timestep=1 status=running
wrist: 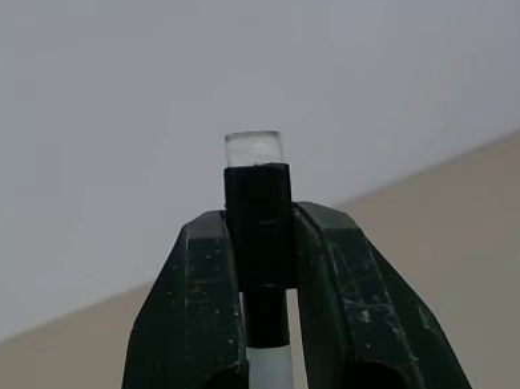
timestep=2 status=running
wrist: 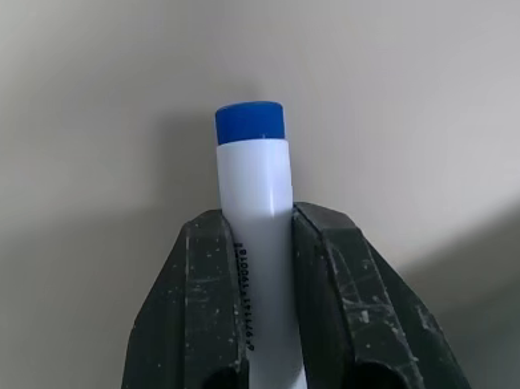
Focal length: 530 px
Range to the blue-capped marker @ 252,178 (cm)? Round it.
9 cm

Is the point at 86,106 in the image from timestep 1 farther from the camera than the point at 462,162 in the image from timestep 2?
Yes

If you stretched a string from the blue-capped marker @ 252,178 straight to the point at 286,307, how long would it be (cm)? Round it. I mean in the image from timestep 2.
2 cm

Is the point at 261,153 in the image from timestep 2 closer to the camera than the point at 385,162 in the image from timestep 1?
Yes

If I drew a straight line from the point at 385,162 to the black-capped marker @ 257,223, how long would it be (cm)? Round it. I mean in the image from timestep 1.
59 cm

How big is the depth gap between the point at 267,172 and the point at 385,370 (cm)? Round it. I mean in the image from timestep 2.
3 cm

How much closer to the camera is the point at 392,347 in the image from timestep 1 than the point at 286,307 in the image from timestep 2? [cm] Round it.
3 cm

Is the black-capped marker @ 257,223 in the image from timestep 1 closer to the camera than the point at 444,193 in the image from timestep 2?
Yes

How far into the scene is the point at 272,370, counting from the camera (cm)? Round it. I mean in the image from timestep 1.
10 cm

